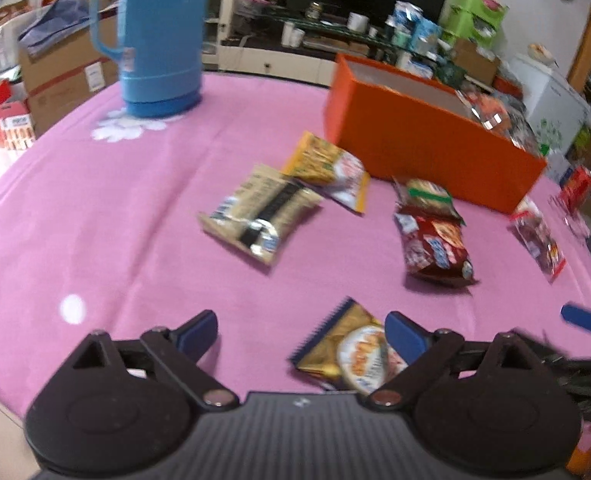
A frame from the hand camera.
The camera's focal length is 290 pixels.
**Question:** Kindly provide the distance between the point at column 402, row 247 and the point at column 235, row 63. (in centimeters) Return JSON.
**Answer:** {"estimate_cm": 157.5}

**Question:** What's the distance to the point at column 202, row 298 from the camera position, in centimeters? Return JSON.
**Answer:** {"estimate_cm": 18.2}

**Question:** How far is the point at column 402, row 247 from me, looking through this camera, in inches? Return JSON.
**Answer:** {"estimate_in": 9.7}

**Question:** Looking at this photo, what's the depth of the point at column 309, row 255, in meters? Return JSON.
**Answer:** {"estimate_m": 0.222}

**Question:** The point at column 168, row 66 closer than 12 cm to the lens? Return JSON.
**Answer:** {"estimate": false}

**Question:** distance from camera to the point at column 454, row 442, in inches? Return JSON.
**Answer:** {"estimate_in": 1.6}

